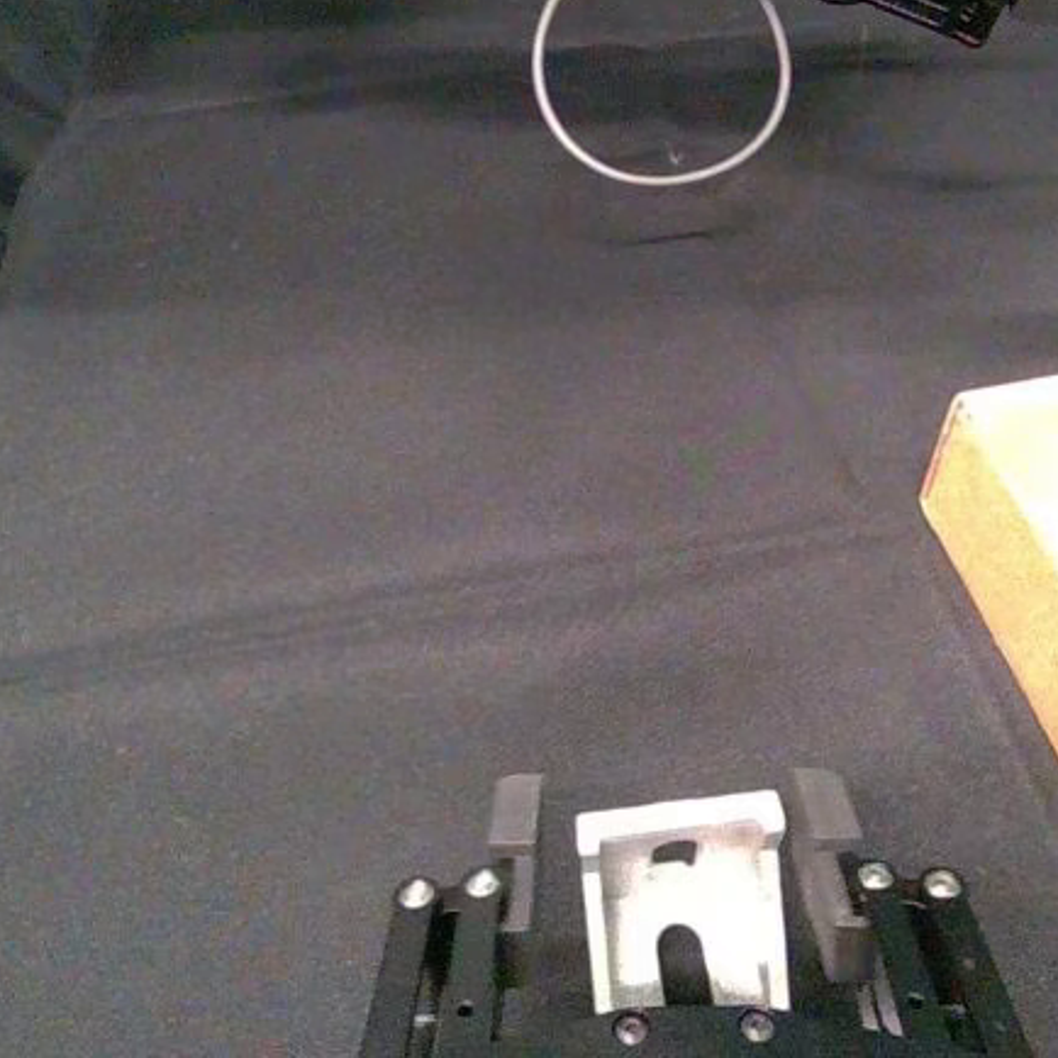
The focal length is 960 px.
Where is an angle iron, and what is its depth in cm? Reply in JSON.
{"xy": [674, 893], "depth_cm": 18.4}
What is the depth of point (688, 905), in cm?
18.4
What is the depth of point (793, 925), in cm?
18.8
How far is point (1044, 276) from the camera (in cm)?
32.3
